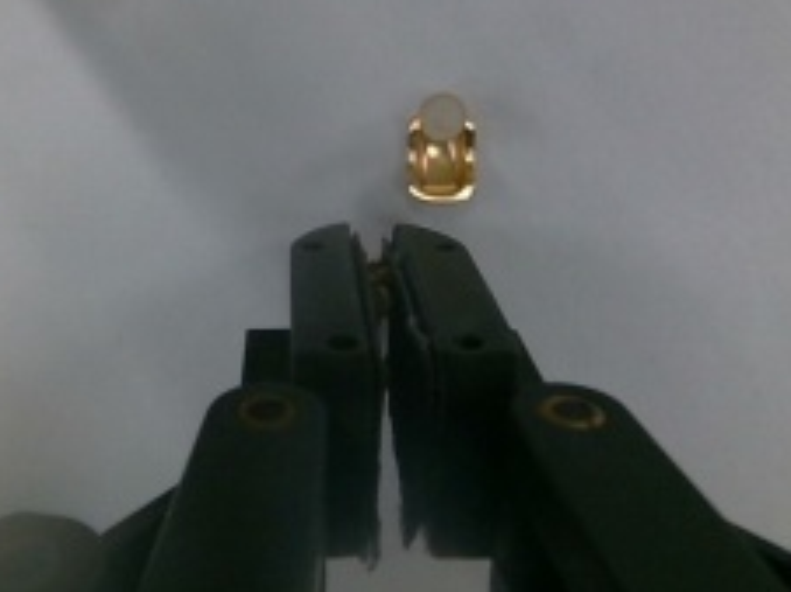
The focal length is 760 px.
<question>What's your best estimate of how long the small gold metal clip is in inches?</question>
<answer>0.6 inches</answer>
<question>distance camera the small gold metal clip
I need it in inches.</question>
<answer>4.2 inches</answer>
